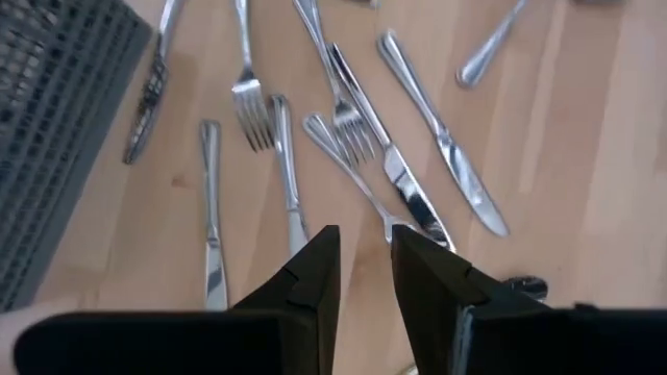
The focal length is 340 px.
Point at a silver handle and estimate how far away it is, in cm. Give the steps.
Location: (346, 76)
Opposite edges: (328, 44), (387, 146)
Size in the image = √((387 − 328)² + (146 − 44)²) = 118 px
Physical size ≈ 11.3 cm
Distance from the camera = focal length × physical size ÷ size in the image = 340 × 11.3 ÷ 118 = 32.6 cm
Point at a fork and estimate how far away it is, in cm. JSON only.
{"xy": [246, 90], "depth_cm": 31.2}
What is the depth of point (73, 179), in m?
0.33
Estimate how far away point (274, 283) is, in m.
0.07
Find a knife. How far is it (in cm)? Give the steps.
Location: (462, 170)
Opposite edges: (383, 35), (500, 235)
Size in the image = √((500 − 383)² + (235 − 35)²) = 232 px
Physical size ≈ 21.2 cm
Distance from the camera = focal length × physical size ÷ size in the image = 340 × 21.2 ÷ 232 = 31.1 cm
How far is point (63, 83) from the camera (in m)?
0.29
